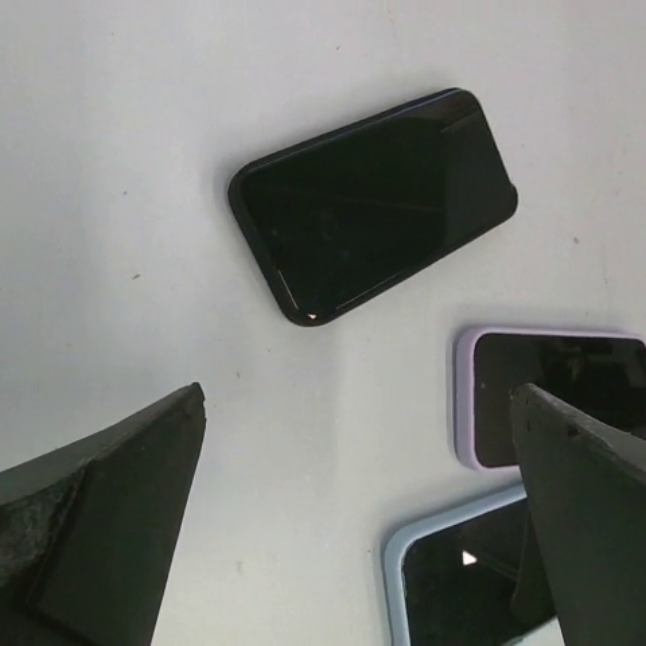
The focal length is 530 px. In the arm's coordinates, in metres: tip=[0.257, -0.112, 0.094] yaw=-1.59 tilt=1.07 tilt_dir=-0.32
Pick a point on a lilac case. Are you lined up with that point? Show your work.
Lilac case: at (466, 346)
Going straight down, the gripper lands at: (259, 387)
Offset right in the picture: about 0.106 m
Offset up in the picture: about 0.019 m
Picture right, in the arm's axes = (cos(yaw), sin(yaw)) = (cos(-1.59), sin(-1.59)) = (-0.019, -1.000)
Picture up, in the arm's axes = (-sin(yaw), cos(yaw)) = (1.000, -0.019)
Move = offset right * picture right + offset up * picture up = 0.106 * (-0.019, -1.000) + 0.019 * (1.000, -0.019) = (0.017, -0.106) m
Goal = tip + move = (0.257, -0.112) + (0.017, -0.106) = (0.274, -0.218) m
Length of the move = sqrt(0.017^2 + (-0.106)^2) = 0.107 m
Lined up (within 0.02 m)? 0.107 >= 0.02, so no
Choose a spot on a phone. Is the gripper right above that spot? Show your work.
Phone: at (343, 214)
Going straight down, the gripper lands at: (259, 387)
Offset right in the picture: about 0.033 m
Offset up in the picture: about 0.075 m
Picture right, in the arm's axes = (cos(yaw), sin(yaw)) = (cos(-1.59), sin(-1.59)) = (-0.019, -1.000)
Picture up, in the arm's axes = (-sin(yaw), cos(yaw)) = (1.000, -0.019)
Move = offset right * picture right + offset up * picture up = 0.033 * (-0.019, -1.000) + 0.075 * (1.000, -0.019) = (0.074, -0.034) m
Goal = tip + move = (0.257, -0.112) + (0.074, -0.034) = (0.331, -0.146) m
Length of the move = sqrt(0.074^2 + (-0.034)^2) = 0.081 m
Lined up (within 0.02 m)? 0.081 >= 0.02, so no
